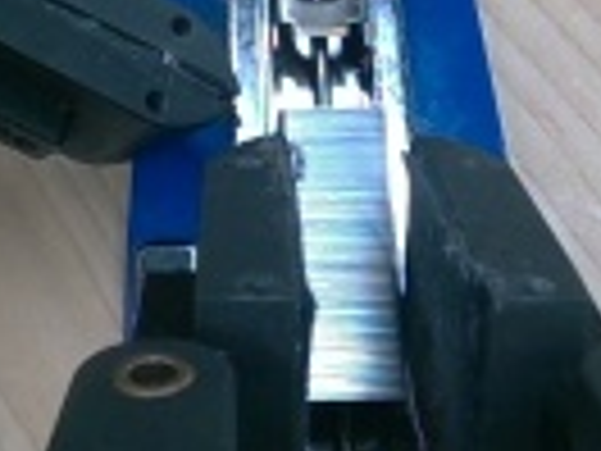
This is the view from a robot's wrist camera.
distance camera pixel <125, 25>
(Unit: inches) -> 4.8 in
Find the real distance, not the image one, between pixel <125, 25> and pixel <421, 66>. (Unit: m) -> 0.048 m
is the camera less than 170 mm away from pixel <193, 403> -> Yes
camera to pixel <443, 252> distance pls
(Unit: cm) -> 8.3 cm
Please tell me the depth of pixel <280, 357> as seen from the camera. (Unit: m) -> 0.073 m
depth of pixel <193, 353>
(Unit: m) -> 0.071 m
